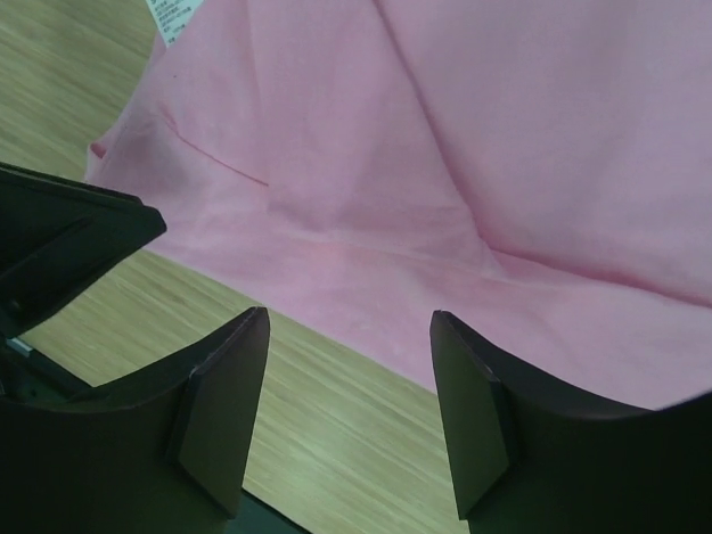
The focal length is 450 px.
How far from the camera would you say the surface at (x=311, y=377) is (inches)? Answer: 10.8
Next, the distance between the surface at (x=661, y=347) and the surface at (x=325, y=96). Use inches. Answer: 8.0
What's the camera's distance to the surface at (x=523, y=76) (inches)? Answer: 7.7
I'd like to know the distance between the surface at (x=342, y=112) and the surface at (x=521, y=21). Use inches. Answer: 3.5
camera to the surface at (x=521, y=21) distance pls
Use inches. Answer: 7.4
I want to know how far the surface at (x=325, y=96) is from the camera. Use inches. Answer: 8.8
the camera and the surface at (x=342, y=112) less than 14 inches apart? Answer: yes
